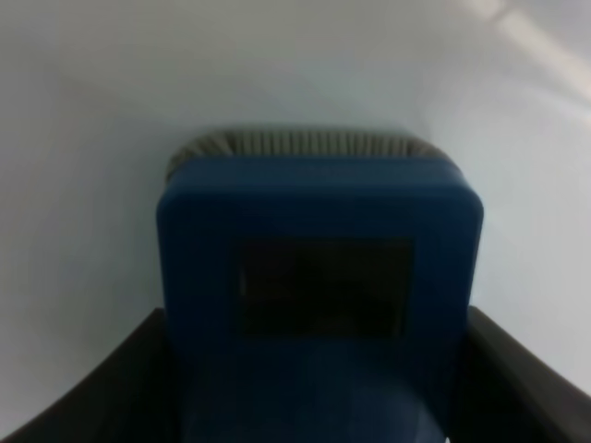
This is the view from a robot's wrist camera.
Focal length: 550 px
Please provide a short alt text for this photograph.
A blurry close-up of a dark blue object with a black rectangle on its face, in front of a pale grey surface.
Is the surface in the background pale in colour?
Yes, the background surface is a pale grey.
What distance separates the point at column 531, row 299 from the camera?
It's 13.4 centimeters away.
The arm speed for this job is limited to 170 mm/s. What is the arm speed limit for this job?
170 mm/s
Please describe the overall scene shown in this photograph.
A dark blue, block-like object with rounded upper corners fills the lower centre of the view, and a darker rectangle is visible on its face. A ribbed grey edge shows just behind its top, and dark shapes appear at the lower left and lower right. The background is a blurred, pale grey surface with a brighter streak at the upper right.
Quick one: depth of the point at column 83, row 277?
Estimated at 12.5 centimeters.
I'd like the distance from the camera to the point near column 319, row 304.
I'd estimate 10.0 centimeters.
